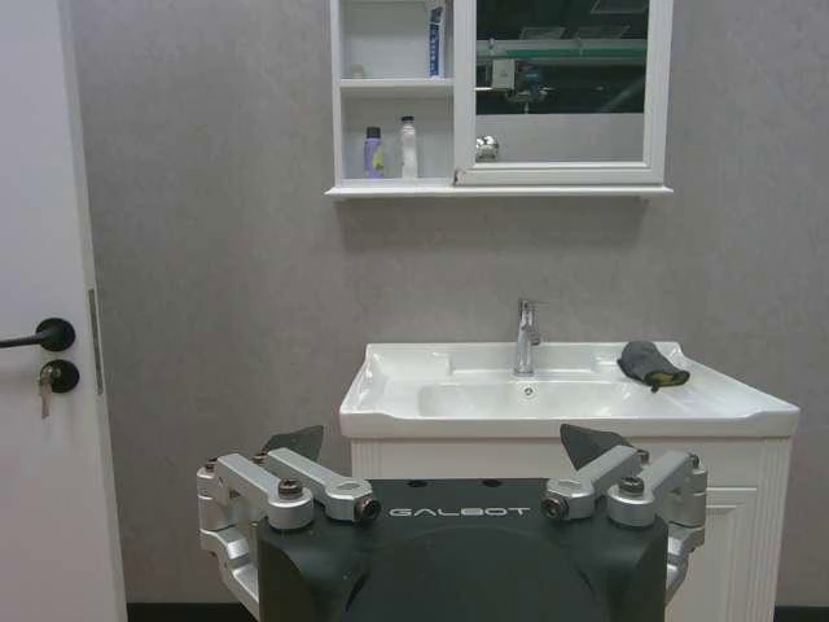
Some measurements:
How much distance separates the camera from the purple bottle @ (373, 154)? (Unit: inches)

44.9 inches

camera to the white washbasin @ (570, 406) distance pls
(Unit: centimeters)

113.1 centimeters

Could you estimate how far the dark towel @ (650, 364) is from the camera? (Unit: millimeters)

1142 millimeters

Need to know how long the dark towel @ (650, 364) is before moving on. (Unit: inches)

5.5 inches

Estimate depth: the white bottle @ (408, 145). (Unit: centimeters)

114.8 centimeters

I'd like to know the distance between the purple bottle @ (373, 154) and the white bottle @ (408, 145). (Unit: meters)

0.082 meters

